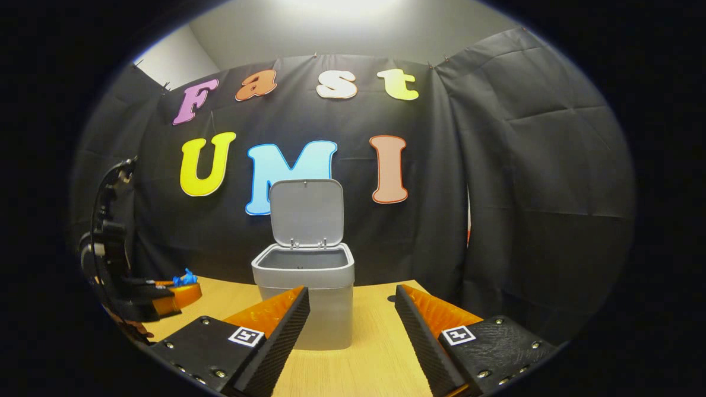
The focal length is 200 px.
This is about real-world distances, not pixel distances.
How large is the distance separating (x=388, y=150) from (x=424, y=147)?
0.564 ft

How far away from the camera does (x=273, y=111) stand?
67.8 centimetres

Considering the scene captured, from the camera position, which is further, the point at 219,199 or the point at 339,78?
the point at 339,78

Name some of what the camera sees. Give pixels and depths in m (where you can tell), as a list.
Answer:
- paper (185, 279)
- bin (326, 305): 0.278 m
- desktop (362, 368)

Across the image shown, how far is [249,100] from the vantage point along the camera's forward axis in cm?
66.9

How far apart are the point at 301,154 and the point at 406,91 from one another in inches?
24.11

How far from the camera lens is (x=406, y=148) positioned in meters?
0.74

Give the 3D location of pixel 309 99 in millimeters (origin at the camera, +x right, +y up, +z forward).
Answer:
(-188, 487, 700)

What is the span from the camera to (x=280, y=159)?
2.134 ft

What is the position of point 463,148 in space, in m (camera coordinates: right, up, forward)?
(0.466, 0.246, 0.678)

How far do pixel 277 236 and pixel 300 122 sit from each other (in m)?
0.52

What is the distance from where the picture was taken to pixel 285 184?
0.44 meters

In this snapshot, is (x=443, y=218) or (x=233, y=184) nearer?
(x=233, y=184)

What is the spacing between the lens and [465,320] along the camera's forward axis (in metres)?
0.07

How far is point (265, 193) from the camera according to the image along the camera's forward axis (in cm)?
63.4

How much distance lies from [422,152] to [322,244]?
592mm

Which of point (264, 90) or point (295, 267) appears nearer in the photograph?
point (295, 267)

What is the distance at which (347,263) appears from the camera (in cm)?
36.0
